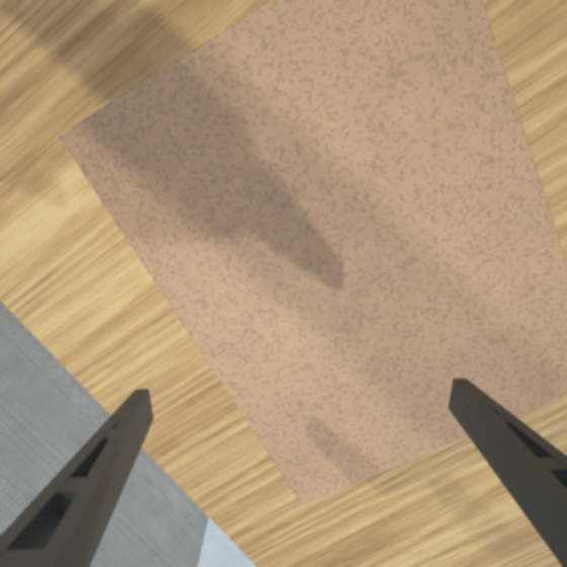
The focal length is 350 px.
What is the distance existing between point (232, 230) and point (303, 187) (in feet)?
0.120

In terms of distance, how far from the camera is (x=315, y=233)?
15.9 centimetres

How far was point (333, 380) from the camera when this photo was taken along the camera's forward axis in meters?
0.179

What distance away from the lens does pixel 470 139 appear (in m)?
0.148

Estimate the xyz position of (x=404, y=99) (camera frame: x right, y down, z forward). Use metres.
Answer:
(0.050, -0.075, 0.144)

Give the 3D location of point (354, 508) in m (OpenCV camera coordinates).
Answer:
(0.061, 0.192, 0.298)

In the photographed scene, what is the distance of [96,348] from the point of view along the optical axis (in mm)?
257

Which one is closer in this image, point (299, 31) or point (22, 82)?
point (299, 31)

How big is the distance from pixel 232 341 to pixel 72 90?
0.180 meters

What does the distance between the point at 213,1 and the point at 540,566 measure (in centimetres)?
51.0

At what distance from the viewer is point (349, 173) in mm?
151

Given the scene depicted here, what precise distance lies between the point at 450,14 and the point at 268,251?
11.7 cm

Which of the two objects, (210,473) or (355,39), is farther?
(210,473)

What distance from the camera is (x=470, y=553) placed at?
312 mm

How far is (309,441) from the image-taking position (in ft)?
0.622

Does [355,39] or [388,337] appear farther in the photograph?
[388,337]

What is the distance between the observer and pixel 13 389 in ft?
1.731
